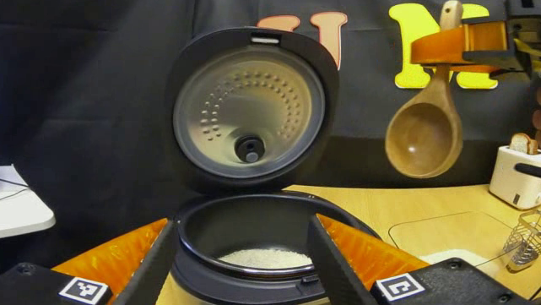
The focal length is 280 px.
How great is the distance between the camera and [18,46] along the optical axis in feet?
1.555

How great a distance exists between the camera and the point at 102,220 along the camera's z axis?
83.9cm

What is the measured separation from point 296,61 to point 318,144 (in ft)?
0.459

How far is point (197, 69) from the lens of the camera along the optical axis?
0.879 ft

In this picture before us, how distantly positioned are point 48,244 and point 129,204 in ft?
1.249

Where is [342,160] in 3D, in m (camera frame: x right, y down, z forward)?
(0.223, 0.035, 0.820)

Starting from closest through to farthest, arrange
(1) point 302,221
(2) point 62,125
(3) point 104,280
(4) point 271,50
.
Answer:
(3) point 104,280, (4) point 271,50, (1) point 302,221, (2) point 62,125

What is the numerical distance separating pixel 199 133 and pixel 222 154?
4.9cm

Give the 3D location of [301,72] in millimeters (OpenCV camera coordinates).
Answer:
(39, -108, 309)

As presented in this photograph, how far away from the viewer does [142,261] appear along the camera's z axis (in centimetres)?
10.0

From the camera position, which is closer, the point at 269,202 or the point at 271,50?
the point at 271,50

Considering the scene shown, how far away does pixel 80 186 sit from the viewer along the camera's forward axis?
2.498 ft

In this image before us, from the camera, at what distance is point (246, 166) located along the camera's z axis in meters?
0.378

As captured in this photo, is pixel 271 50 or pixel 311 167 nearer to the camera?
pixel 271 50

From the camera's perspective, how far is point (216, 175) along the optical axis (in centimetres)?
36.5

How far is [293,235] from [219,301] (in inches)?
8.52

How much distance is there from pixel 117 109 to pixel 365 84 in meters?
0.808

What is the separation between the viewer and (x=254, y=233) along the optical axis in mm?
388

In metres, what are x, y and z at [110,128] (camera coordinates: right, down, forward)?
(-0.542, -0.074, 0.795)

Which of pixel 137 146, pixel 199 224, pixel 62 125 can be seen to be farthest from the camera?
pixel 137 146

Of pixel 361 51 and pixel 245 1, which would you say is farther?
pixel 245 1

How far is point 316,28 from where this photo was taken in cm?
77.9

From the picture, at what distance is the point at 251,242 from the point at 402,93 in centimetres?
62.0
